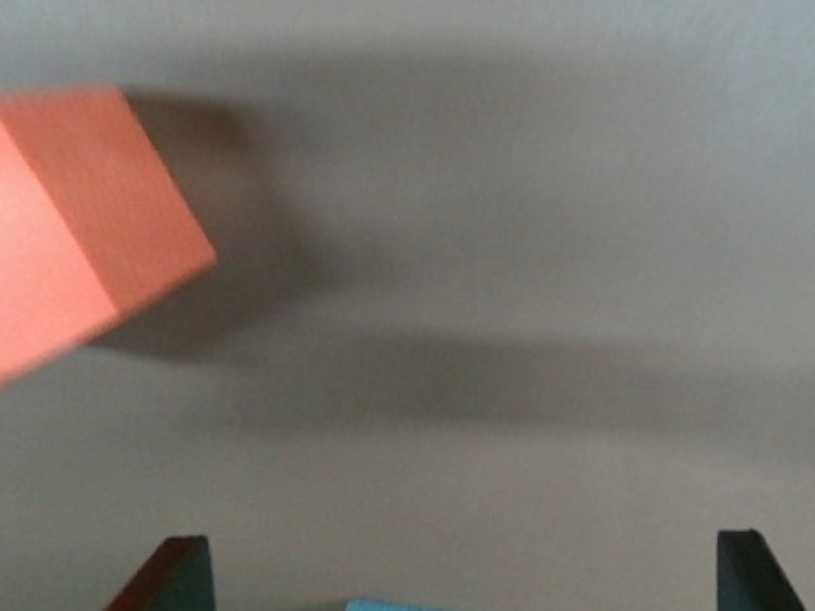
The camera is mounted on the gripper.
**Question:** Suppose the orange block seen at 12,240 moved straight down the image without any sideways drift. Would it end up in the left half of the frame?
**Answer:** yes

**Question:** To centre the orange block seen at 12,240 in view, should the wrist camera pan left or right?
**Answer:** left

